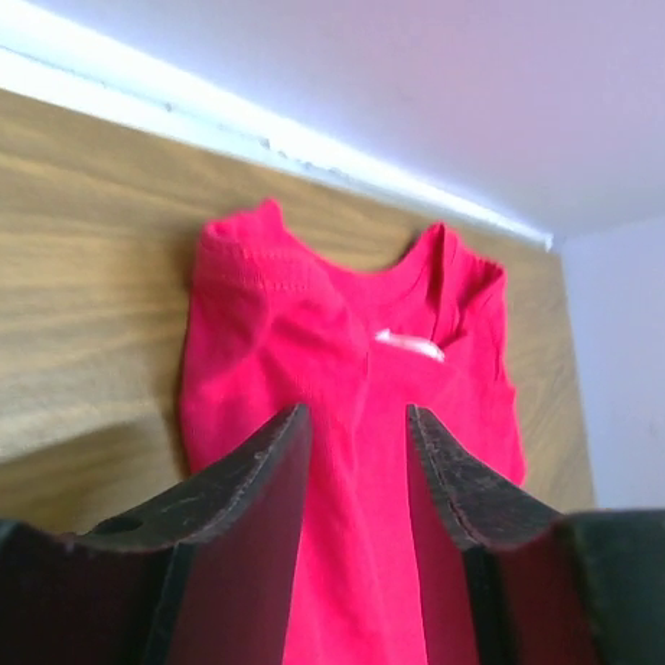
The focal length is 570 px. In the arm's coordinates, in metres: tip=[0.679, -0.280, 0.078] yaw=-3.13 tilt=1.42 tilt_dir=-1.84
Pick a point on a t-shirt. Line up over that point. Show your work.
T-shirt: pixel (290, 328)
Spot straight below the gripper: (235, 433)
Offset right in the picture ≈ 0.000 m
Offset up in the picture ≈ 0.030 m
Picture right, in the arm's axes = (cos(yaw), sin(yaw)) = (cos(-3.13), sin(-3.13)) = (-1.000, -0.012)
Picture up, in the arm's axes = (-sin(yaw), cos(yaw)) = (0.012, -1.000)
Move = offset right * picture right + offset up * picture up = 0.000 * (-1.000, -0.012) + 0.030 * (0.012, -1.000) = (0.000, -0.030) m
New position = tip + move = (0.679, -0.280) + (0.000, -0.030) = (0.679, -0.310) m
Length of the move = sqrt(0.000^2 + (-0.030)^2) = 0.030 m
Lined up before moving (within 0.02 m)? 0.030 >= 0.02, so no
